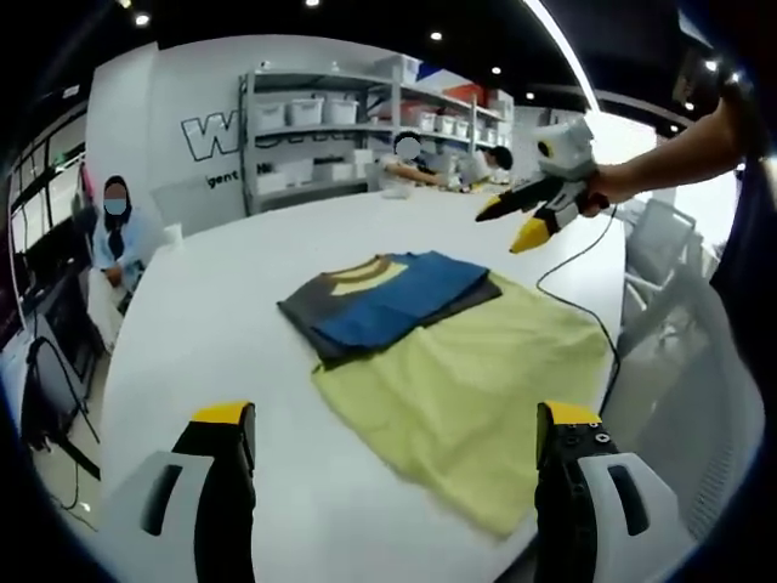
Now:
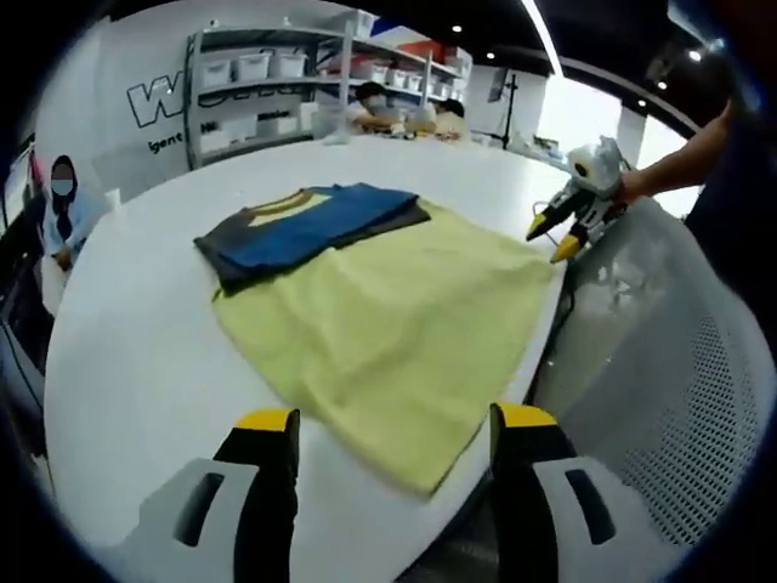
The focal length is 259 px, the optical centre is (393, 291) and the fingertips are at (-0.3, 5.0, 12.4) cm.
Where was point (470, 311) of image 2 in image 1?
[542, 388]
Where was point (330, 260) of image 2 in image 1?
[420, 340]
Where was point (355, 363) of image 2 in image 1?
[454, 439]
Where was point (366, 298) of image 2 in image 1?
[459, 381]
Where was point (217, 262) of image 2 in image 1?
[312, 336]
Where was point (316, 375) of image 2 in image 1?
[425, 451]
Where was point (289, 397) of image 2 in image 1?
[403, 468]
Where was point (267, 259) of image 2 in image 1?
[363, 338]
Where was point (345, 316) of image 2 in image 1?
[442, 397]
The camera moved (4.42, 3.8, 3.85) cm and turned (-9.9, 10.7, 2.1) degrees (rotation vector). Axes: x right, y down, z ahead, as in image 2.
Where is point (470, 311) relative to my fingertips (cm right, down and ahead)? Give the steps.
Same point in image 1: (542, 388)
Lens distortion: too large to triangulate
Depth ~ 22.6 cm
Right of the camera ~ 7.0 cm
Down from the camera ~ 1.8 cm
Offset = (right, down, depth) - fingertips = (7.0, 1.8, 22.6) - (-0.3, 5.0, 12.4) = (7.3, -3.2, 10.2) cm
Between the fingers? no
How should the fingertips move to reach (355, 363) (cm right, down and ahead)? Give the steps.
Same point in image 1: (454, 439)
Lens distortion: too large to triangulate
Depth ~ 17.2 cm
Right of the camera ~ -2.6 cm
Down from the camera ~ 5.0 cm
Offset = (right, down, depth) - fingertips = (-2.6, 5.0, 17.2) - (-0.3, 5.0, 12.4) = (-2.3, 0.0, 4.8) cm
Between the fingers? no
